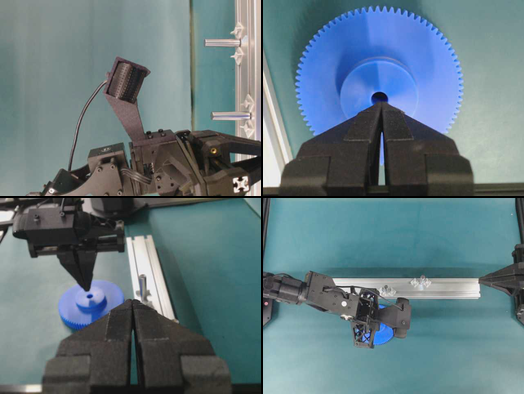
What's the distance from my viewpoint to the point at x=403, y=44?
=> 18.2 cm
Estimate the distance between the camera and the whole disc at x=379, y=69.
=> 17.9 cm
Estimate how far from the lens the point at x=407, y=45 is.
=> 18.3 cm
camera to the point at x=327, y=16 distance pls
=> 18.6 cm
i need the depth for the point at x=294, y=111
=> 21.3 cm
Depth reading at the point at x=383, y=82?
=> 18.2 cm
Find the depth of the point at x=332, y=96.
=> 19.4 cm
distance from camera to the point at x=299, y=28?
=> 18.8 cm
